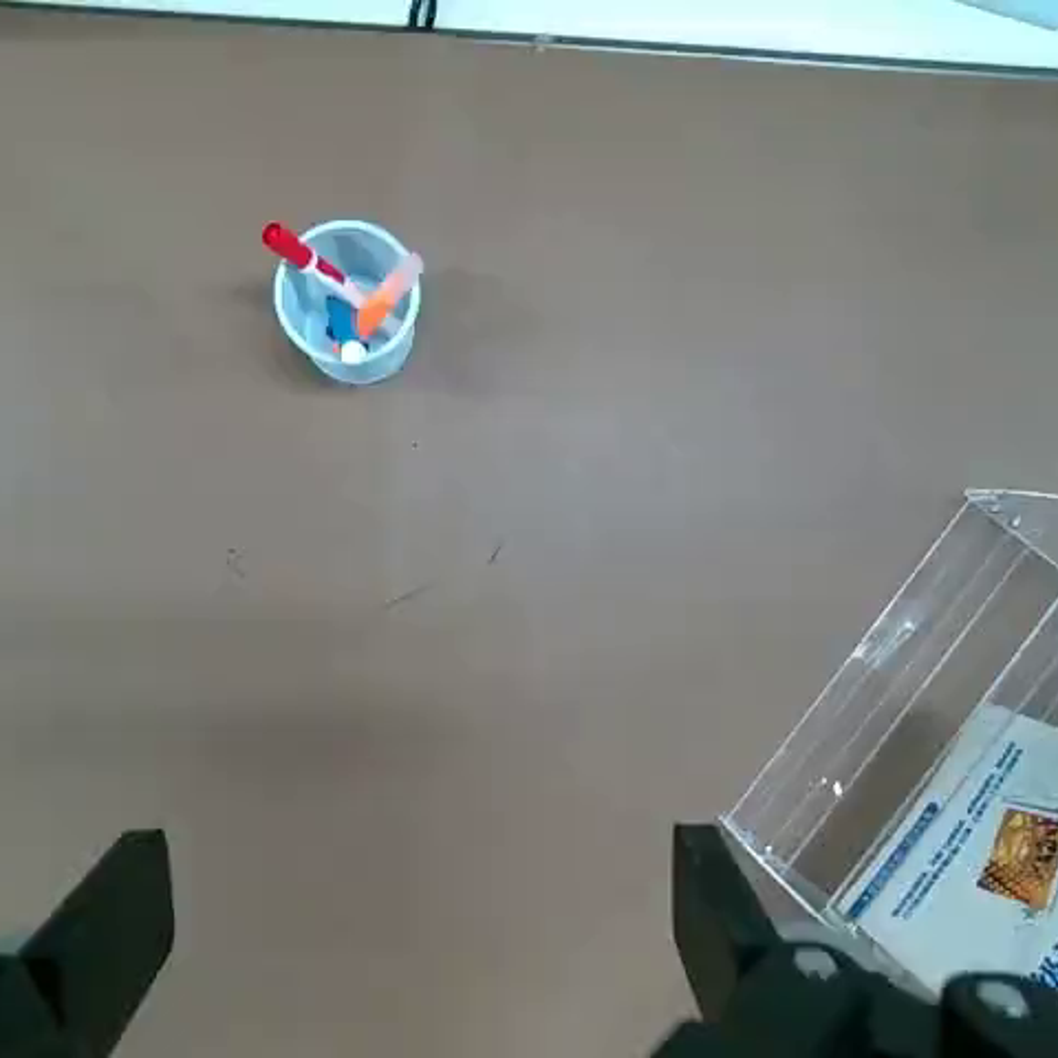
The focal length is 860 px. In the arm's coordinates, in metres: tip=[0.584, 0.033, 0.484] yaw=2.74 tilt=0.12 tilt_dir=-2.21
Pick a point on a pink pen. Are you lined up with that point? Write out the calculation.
Pink pen: at (281, 241)
Spot straight below the gripper: (450, 607)
Gap right in the image ≈ -0.097 m
Gap up in the image ≈ 0.227 m
Image right, in the arm's axes = (cos(yaw), sin(yaw)) = (cos(2.74), sin(2.74)) = (-0.920, 0.391)
Image up, in the arm's axes = (-sin(yaw), cos(yaw)) = (-0.391, -0.920)
Move = gap right · image right + gap up · image up = -0.097 · (-0.920, 0.391) + 0.227 · (-0.391, -0.920) = (0.000, -0.247) m
Target = tip + move = (0.584, 0.033) + (0.000, -0.247) = (0.584, -0.214) m
Length of the move = √(0.000² + (-0.247)²) = 0.247 m
Lined up (within 0.02 m)? 0.247 ≥ 0.02, so no
